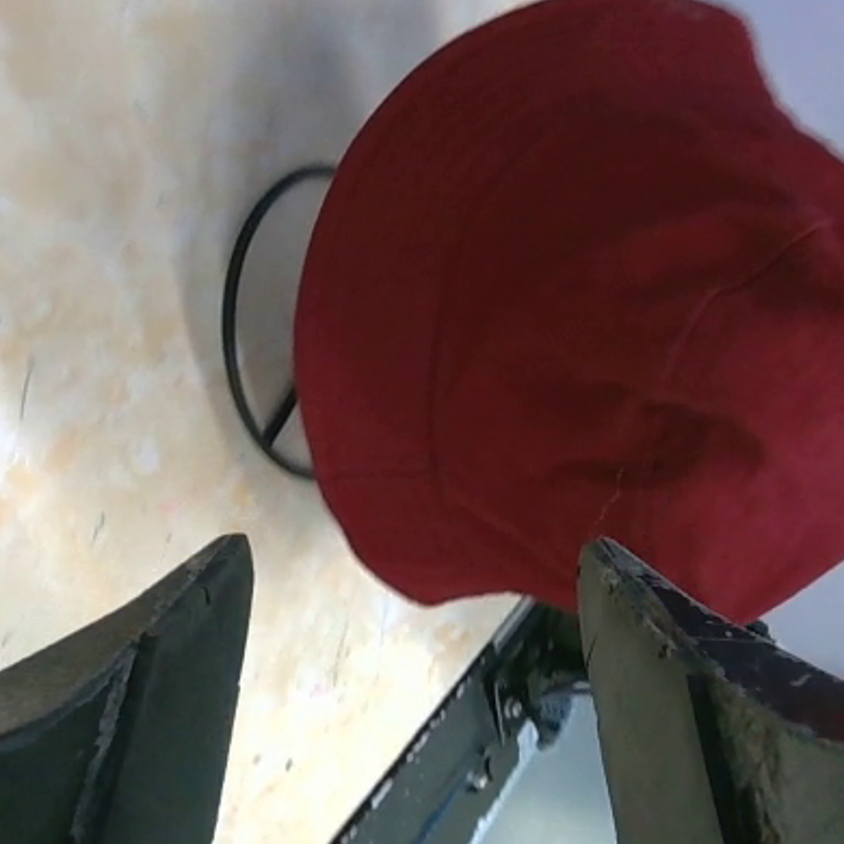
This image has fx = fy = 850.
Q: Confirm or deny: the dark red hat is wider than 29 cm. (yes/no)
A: no
